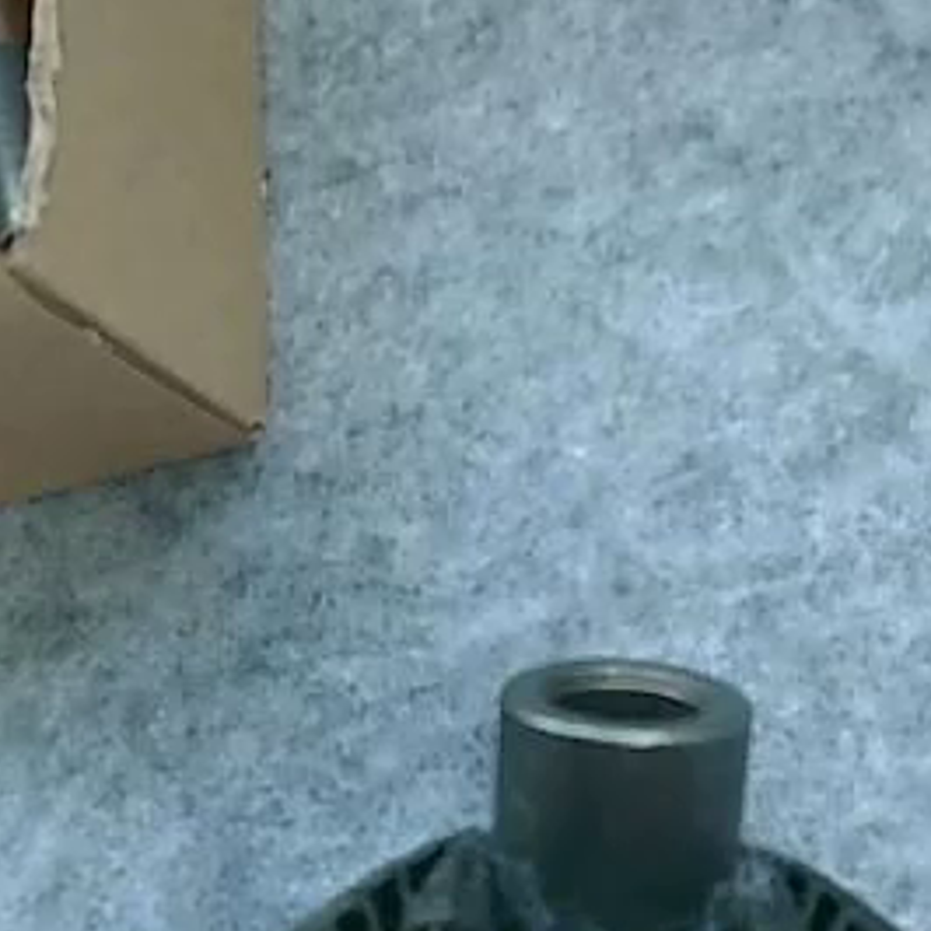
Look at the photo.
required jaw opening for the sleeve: 18 millimeters.
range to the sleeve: 107 millimeters.
